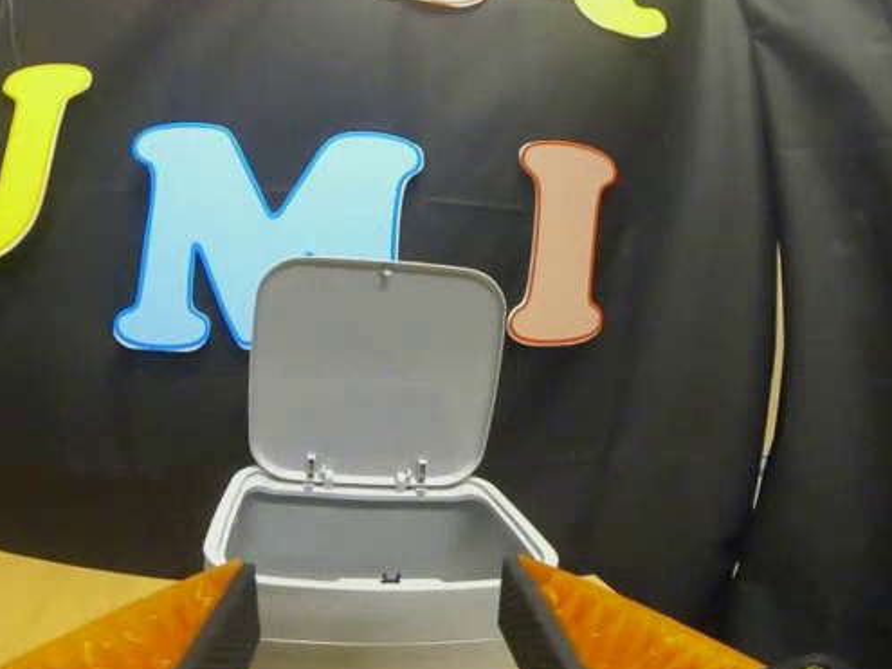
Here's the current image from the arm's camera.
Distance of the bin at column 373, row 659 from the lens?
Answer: 25.5 cm
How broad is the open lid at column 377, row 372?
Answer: 18.7 cm
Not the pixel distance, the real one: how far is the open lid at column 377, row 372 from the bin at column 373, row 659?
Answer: 23.1 cm
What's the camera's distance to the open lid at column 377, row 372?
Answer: 42.1 cm
